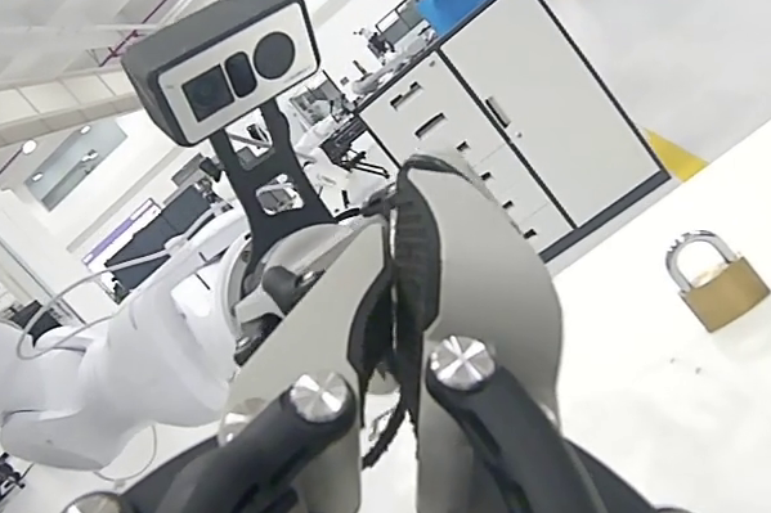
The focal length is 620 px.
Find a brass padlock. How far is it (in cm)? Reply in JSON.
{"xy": [730, 291], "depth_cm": 37.5}
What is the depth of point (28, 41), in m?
5.850
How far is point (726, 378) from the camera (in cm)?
34.3
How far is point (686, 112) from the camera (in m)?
2.676
